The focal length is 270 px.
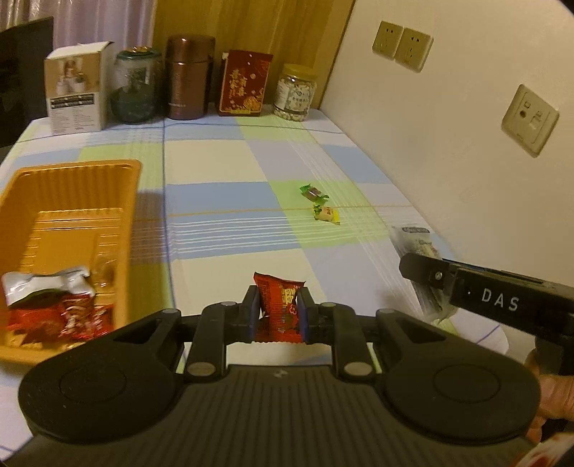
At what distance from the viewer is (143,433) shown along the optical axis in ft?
0.118

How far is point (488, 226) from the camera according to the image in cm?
36.0

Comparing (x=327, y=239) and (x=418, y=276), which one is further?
(x=327, y=239)

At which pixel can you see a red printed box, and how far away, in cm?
[245,84], 55.9 cm

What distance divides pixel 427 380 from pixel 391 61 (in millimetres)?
653

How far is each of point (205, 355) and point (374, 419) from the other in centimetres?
4.7

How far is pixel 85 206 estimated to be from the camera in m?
0.314

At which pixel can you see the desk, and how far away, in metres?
[215,162], 0.464 metres

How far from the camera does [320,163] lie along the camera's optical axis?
541mm

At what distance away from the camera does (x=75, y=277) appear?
9.00 inches

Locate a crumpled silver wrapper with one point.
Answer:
(47,284)

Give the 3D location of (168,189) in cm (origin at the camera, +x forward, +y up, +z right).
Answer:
(38.9, 5.9, -17.1)

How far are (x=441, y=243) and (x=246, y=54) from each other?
0.566 meters

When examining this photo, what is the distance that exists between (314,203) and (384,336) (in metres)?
0.368

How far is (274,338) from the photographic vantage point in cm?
13.0

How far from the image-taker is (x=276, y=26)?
0.548 meters

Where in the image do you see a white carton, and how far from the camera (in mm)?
(77, 93), 378 mm

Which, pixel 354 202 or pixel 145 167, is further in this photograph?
pixel 354 202

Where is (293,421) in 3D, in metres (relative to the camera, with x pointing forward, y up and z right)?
(0.044, -0.039, 0.003)

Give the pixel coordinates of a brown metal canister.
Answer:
(189,77)

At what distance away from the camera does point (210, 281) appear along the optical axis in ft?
0.975

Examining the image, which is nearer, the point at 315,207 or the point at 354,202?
the point at 315,207

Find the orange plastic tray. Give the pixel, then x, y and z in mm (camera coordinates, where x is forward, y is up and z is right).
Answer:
(72, 172), at (282, 75, -283)
